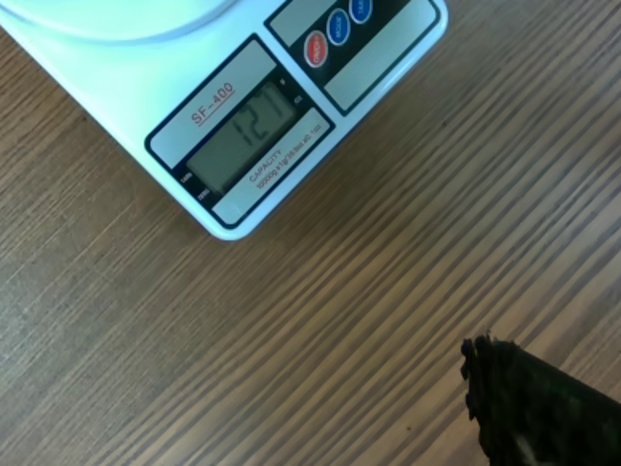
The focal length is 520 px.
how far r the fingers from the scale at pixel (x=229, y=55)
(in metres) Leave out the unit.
0.153
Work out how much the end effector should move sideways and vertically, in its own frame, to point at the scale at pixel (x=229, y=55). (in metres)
left by 0.004, up by 0.022
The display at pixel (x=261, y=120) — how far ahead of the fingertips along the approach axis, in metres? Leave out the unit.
0.145
